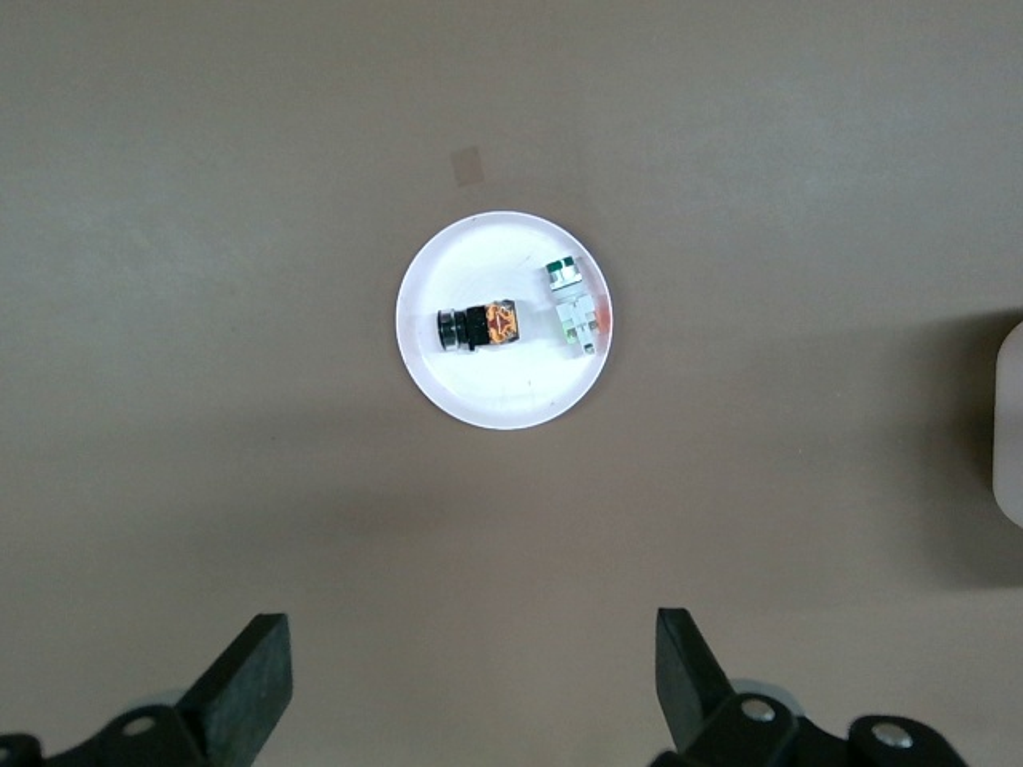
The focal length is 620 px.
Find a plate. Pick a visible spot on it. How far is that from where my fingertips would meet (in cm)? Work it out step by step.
Where the fingertips would meet: at (477, 624), depth ≈ 16.4 cm
Plate: at (491, 256), depth ≈ 53.3 cm
Ahead = object depth - fingertip depth = 53.3 - 16.4 = 36.9 cm
Right of the fingertips ≈ -1.1 cm
Down from the fingertips ≈ -17.7 cm
Straight-line distance = √(ahead² + right² + down²) = √(36.9² + (-1.1)² + (-17.7)²) = 40.9 cm
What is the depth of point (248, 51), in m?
0.512
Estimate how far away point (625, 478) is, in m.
0.565
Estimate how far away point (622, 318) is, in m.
0.540
